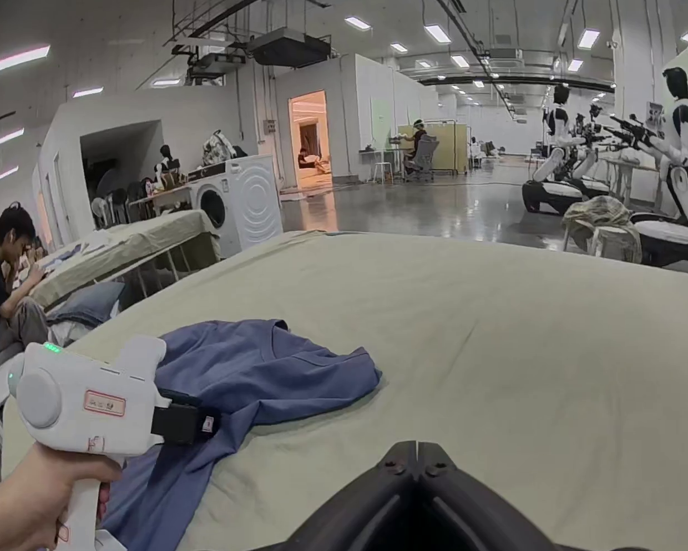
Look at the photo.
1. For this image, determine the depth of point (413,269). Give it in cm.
71.7 centimetres
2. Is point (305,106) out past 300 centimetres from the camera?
yep
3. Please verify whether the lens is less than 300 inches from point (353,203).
yep
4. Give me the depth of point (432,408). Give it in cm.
31.8 centimetres
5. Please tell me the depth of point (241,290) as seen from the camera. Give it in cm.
74.7 centimetres
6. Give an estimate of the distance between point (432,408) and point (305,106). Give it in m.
8.498 metres
